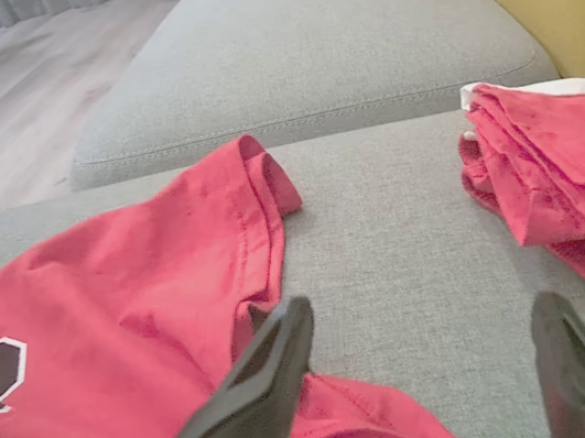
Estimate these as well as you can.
Compare the spot at [481, 74] with the spot at [517, 280]: which one is closer to the camera? spot at [517, 280]
Compare the spot at [96, 221] with the spot at [278, 411]: which one is closer to the camera? spot at [278, 411]
Compare the spot at [325, 51] with the spot at [419, 143]: which one is closer to the camera? spot at [419, 143]
